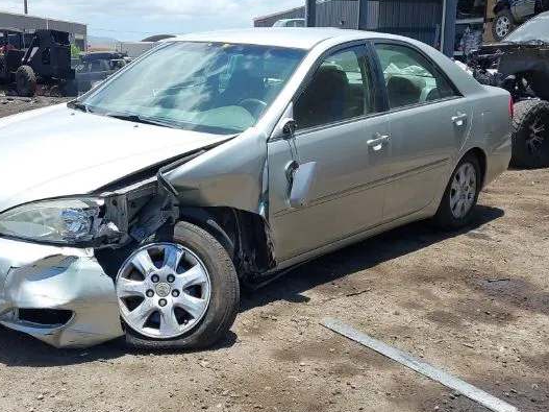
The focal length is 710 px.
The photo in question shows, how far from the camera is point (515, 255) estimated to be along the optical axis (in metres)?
5.37

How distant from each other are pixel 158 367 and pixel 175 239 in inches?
24.2

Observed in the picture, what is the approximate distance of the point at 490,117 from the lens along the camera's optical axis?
574 centimetres

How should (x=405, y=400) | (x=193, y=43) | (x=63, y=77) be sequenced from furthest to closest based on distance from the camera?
(x=63, y=77) > (x=193, y=43) > (x=405, y=400)

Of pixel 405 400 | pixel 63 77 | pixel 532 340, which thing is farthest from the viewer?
pixel 63 77

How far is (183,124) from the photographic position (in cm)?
399

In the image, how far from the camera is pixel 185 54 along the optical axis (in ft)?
15.6

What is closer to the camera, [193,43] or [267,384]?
[267,384]

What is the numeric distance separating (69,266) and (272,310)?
4.46 feet

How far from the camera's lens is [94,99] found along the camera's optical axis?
471 cm

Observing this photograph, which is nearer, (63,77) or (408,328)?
(408,328)

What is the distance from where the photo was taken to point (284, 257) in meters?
4.07

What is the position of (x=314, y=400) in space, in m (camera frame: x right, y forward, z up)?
(0.17, 3.15, -0.85)

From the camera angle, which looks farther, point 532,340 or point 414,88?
point 414,88

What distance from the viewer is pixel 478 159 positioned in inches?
228

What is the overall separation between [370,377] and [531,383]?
29.6 inches

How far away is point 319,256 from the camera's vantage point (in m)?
4.43

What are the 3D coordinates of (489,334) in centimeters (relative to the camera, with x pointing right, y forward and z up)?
(116, 397, -70)

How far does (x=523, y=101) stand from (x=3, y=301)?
6987mm

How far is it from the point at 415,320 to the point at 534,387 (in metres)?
0.84

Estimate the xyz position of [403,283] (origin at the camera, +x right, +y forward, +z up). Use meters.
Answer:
(0.83, 4.69, -0.50)

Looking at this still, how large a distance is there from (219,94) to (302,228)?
93 cm

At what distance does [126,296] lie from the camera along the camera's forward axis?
132 inches
